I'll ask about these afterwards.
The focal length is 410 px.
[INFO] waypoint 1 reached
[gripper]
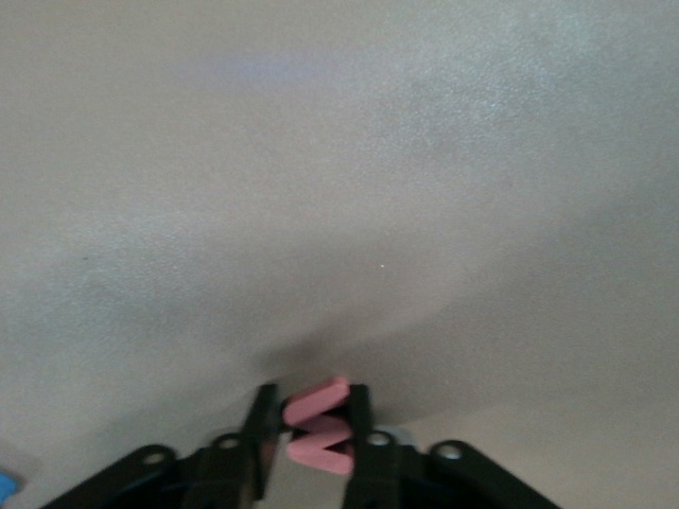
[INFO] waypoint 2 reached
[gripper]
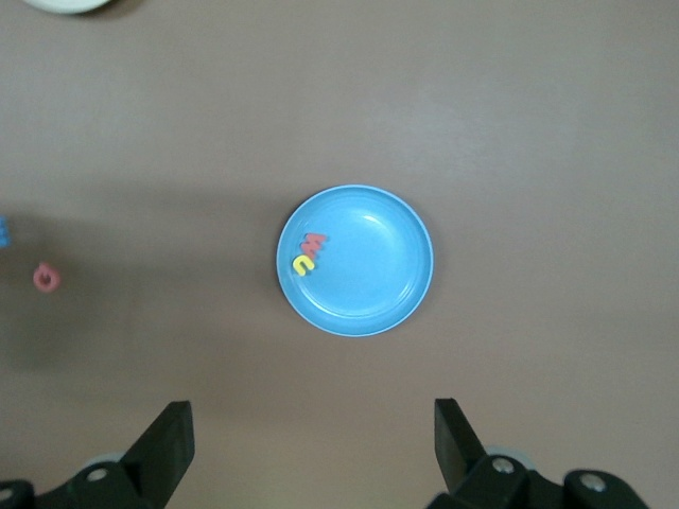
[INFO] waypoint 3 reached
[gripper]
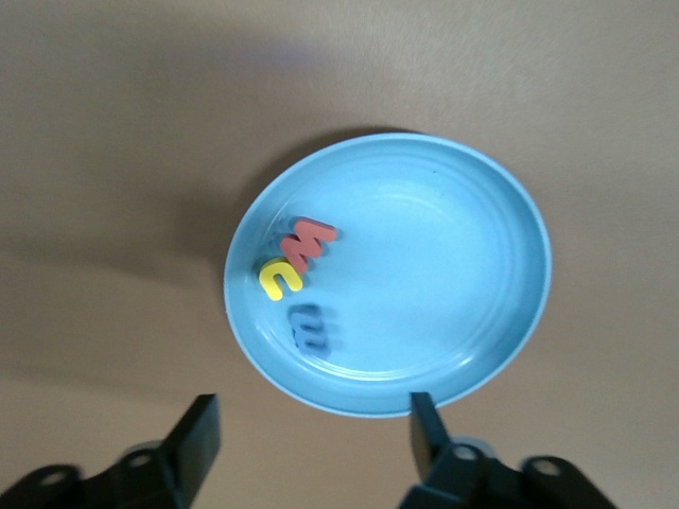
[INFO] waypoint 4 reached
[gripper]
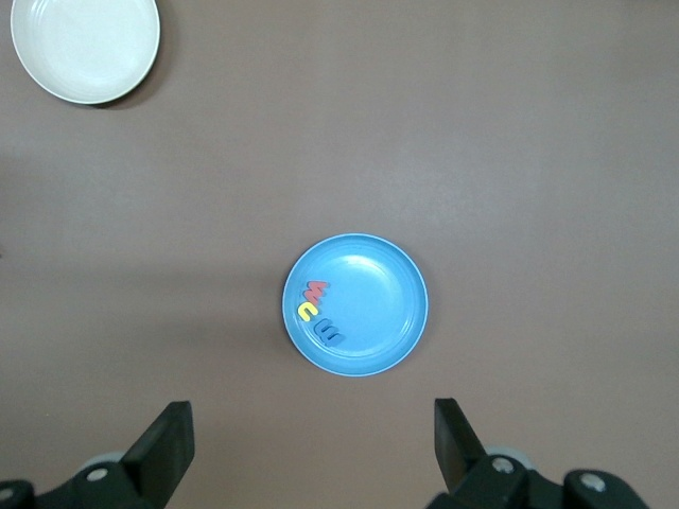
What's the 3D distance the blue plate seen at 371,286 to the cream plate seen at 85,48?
52 centimetres.

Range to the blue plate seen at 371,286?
57 centimetres.

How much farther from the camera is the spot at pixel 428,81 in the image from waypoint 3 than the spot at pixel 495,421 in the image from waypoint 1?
6 centimetres.

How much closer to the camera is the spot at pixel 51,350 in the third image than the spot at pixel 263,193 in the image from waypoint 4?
29 centimetres.

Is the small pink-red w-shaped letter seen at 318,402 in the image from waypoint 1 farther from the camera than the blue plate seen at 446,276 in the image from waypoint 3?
No.

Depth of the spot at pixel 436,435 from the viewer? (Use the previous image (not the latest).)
12 centimetres.

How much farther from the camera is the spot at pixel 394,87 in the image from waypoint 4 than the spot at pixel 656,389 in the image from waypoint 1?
41 centimetres.

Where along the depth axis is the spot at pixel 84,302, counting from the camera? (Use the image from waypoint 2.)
57 centimetres.

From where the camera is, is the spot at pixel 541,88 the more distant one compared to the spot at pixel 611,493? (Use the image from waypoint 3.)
No.

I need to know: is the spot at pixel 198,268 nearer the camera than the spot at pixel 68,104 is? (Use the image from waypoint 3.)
No.

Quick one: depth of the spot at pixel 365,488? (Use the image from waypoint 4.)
60 centimetres.

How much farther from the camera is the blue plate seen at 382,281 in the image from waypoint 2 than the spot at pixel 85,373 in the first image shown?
39 centimetres.

